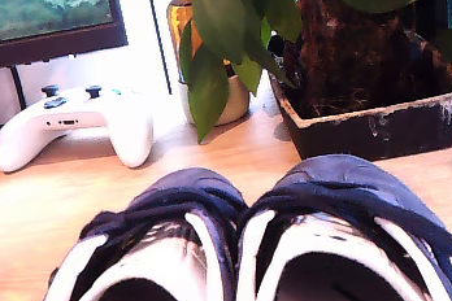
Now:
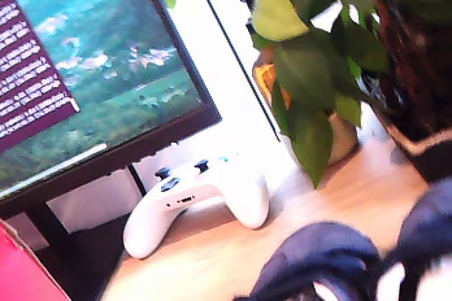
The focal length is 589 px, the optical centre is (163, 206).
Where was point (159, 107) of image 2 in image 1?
[64, 10]
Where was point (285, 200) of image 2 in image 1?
[167, 147]
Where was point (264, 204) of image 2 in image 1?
[147, 145]
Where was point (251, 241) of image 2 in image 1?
[125, 179]
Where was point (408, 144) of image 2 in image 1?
[295, 118]
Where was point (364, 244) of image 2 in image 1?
[236, 194]
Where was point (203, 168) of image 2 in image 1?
[94, 94]
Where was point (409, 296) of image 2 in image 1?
[272, 240]
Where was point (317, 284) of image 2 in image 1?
[188, 213]
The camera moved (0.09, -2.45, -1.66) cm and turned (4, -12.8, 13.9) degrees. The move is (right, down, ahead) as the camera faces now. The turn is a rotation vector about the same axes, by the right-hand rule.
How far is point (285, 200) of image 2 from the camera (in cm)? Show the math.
Same point in image 1: (167, 147)
Lens distortion: small
Corrected for the turn = (167, 147) rotated by (-4, 12.8, -13.9) degrees = (290, 172)
Parallax in y = 172 - 200 = -28 px
Pixels from centre = 172 - 206 = -34 px
Depth = (focal length * move down - pixels from centre * move ahead) / parallax = (589 * (-2.45) - (-34) * (-1.66)) / (-28) = (-1443.05 - 56.44) / (-28) = -1499.49 / (-28) = 53.6 cm
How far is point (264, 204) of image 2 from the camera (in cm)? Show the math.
Same point in image 1: (147, 145)
Lens distortion: small
Corrected for the turn = (147, 145) rotated by (-4, 12.8, -13.9) degrees = (269, 175)
Parallax in y = 175 - 204 = -29 px
Pixels from centre = 175 - 206 = -31 px
Depth = (focal length * move down - pixels from centre * move ahead) / parallax = (589 * (-2.45) - (-31) * (-1.66)) / (-29) = (-1443.05 - 51.46) / (-29) = -1494.51 / (-29) = 51.5 cm
